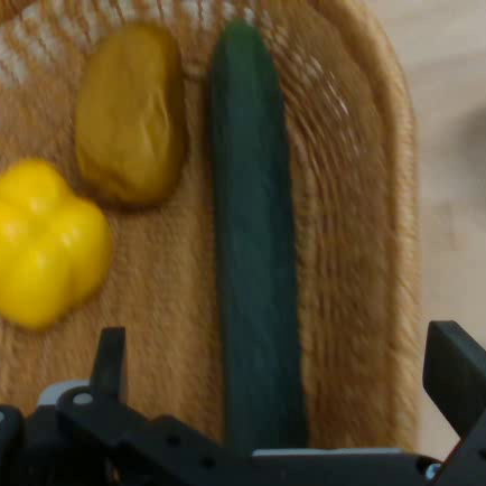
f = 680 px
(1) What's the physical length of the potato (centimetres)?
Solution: approximately 9.6 cm
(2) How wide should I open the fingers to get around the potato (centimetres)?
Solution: approximately 5.7 cm
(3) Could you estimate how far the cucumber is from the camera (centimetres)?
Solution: approximately 30.4 cm
